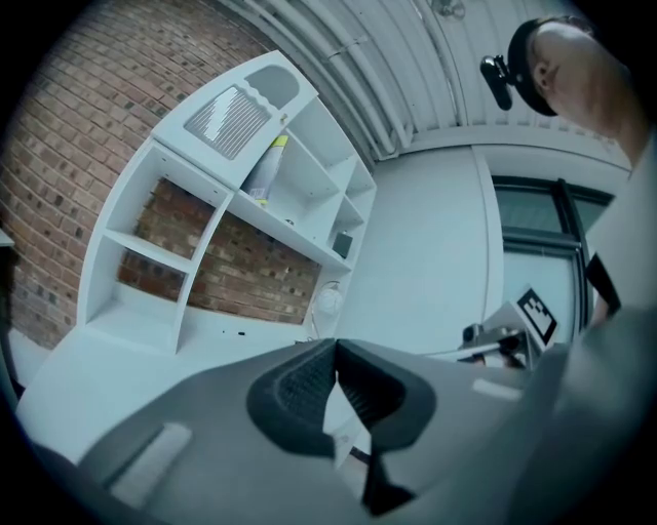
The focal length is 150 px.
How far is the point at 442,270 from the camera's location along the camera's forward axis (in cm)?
86.9

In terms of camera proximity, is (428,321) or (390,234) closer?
(428,321)

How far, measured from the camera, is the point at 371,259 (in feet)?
3.904

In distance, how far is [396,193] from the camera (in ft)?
4.248

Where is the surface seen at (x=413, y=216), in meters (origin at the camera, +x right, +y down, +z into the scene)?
(0.638, -0.363, 1.123)

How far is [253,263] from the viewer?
743mm

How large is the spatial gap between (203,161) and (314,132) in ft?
2.232

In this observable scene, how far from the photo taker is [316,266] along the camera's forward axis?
1085 millimetres

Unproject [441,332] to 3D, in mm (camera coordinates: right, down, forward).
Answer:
(632, 409, 744)

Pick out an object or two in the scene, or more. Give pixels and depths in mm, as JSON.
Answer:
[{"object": "book", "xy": [265, 171], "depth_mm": 456}]

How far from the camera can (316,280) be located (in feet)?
3.601

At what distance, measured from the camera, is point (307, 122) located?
664 mm

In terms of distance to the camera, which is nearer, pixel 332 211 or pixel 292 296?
pixel 332 211

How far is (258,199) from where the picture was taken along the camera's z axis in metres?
0.457

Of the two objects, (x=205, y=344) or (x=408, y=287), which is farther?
(x=408, y=287)

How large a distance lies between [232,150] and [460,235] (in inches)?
50.49

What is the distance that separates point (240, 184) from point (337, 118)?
4.212ft

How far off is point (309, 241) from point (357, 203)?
586 mm
